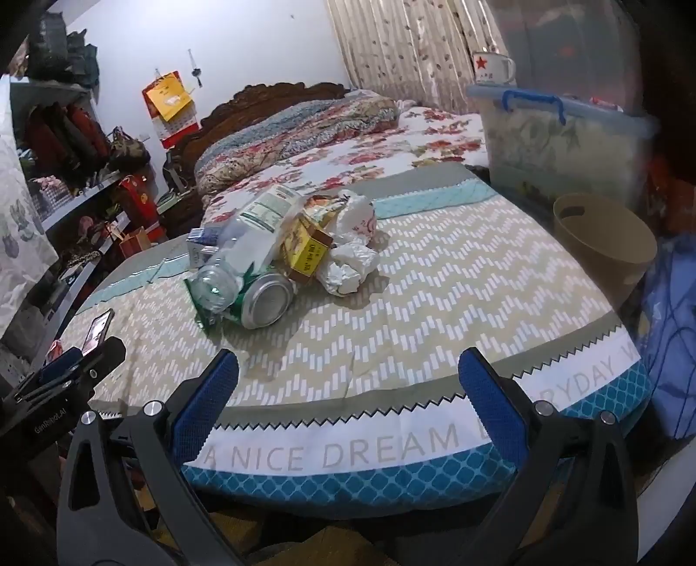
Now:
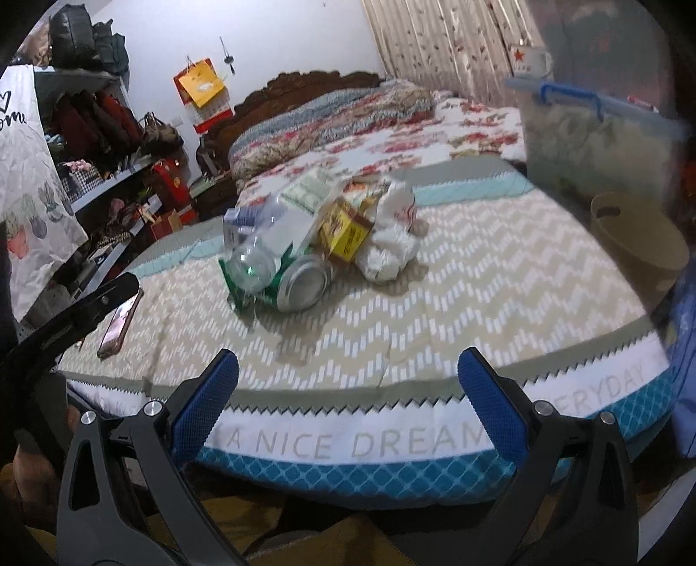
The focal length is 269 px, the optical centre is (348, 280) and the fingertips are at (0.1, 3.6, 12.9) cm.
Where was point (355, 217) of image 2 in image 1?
[314, 234]
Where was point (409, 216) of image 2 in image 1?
[369, 229]
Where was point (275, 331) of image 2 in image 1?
[242, 348]
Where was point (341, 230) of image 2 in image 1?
[301, 247]
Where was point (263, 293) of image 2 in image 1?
[228, 311]
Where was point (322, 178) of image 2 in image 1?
[283, 194]
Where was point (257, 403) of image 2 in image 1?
[229, 420]
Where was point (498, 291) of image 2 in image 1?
[459, 299]
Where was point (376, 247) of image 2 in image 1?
[336, 262]
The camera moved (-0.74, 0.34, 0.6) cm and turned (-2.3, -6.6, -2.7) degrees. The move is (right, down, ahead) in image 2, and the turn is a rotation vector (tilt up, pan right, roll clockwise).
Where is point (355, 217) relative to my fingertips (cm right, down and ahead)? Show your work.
Match in image 1: (314, 234)
Lens distortion: small
With the camera's turn undone = (314, 234) rotated by (2.3, 6.6, 2.7) degrees = (347, 222)
Shift in x = 347 - 355 = -8 px, too small to triangulate
Estimated depth ~ 25.6 cm
Right of the camera = (x - centre x) * depth / focal length = (355 - 348) * 25.6 / 269 = 0.7 cm
Down from the camera = (y - centre y) * depth / focal length = (217 - 280) * 25.6 / 269 = -6.0 cm
Offset = (right, down, depth) - fingertips = (0.7, -6.0, 25.6) - (0.1, 3.6, 12.9) = (0.6, -9.6, 12.7) cm
Between the fingers? no
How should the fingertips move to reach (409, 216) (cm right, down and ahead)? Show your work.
Match in image 1: (369, 229)
Lens distortion: small
With the camera's turn undone = (369, 229) rotated by (2.3, 6.6, 2.7) degrees = (404, 219)
Shift in x = 404 - 409 = -5 px, too small to triangulate
Estimated depth ~ 32.2 cm
Right of the camera ~ 7.7 cm
Down from the camera ~ -7.9 cm
Offset = (right, down, depth) - fingertips = (7.7, -7.9, 32.2) - (0.1, 3.6, 12.9) = (7.6, -11.5, 19.3) cm
Between the fingers? no
